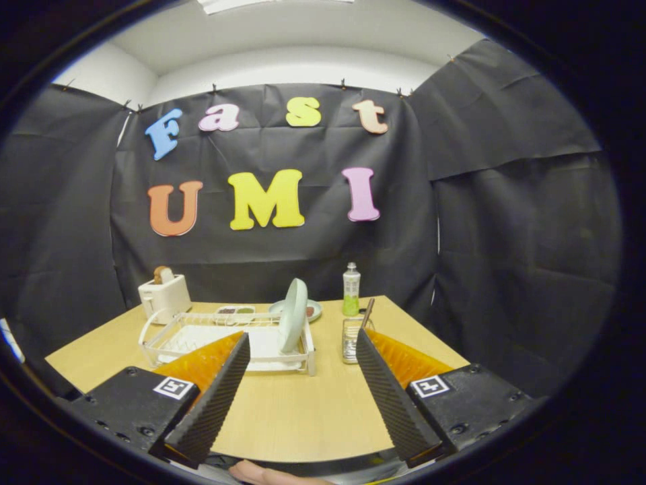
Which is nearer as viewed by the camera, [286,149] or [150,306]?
[150,306]

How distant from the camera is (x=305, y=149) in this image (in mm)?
974

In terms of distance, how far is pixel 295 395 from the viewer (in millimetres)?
303

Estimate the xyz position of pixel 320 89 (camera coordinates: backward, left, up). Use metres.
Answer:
(-0.961, -0.015, 1.030)

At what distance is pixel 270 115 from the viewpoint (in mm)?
929

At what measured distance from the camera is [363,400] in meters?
0.279

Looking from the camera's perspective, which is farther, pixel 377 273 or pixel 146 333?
pixel 377 273

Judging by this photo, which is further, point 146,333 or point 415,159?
point 415,159

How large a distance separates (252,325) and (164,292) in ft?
1.065

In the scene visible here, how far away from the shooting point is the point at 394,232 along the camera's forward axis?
1.041 meters

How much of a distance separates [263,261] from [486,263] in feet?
3.274

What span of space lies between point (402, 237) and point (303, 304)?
2.592ft

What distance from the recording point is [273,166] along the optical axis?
0.952 m

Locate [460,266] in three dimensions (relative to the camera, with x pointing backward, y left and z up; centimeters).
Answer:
(-88.4, -66.6, -12.4)

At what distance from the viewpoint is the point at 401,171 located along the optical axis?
103.7 centimetres

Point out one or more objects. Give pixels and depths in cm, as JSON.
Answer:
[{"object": "dish rack", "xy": [166, 340], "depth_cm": 43.8}, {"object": "bottle", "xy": [350, 290], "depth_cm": 71.9}]

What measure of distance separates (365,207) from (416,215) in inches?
11.25

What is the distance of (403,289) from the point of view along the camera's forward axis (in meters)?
1.040
